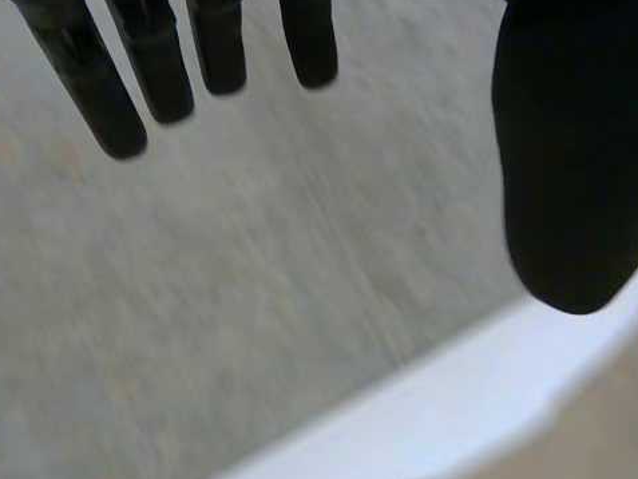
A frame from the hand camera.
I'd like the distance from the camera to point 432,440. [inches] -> 19 in, roughly.
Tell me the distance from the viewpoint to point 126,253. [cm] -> About 59 cm from the camera.
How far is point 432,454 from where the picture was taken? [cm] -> Maybe 46 cm.
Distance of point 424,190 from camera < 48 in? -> Yes.
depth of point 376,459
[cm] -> It's about 50 cm away.
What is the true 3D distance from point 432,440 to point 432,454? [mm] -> Roughly 23 mm in a straight line.
